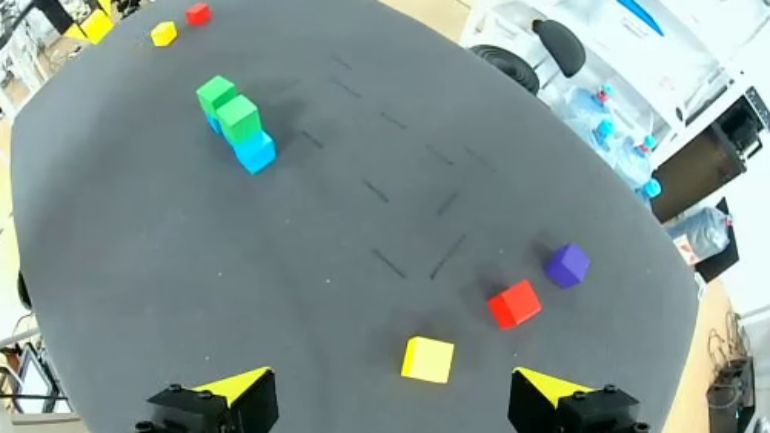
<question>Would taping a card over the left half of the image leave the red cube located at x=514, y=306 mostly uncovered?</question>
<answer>Yes</answer>
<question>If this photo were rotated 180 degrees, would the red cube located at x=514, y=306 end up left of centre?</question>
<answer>Yes</answer>
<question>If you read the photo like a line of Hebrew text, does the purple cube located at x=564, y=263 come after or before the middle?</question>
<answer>Before</answer>
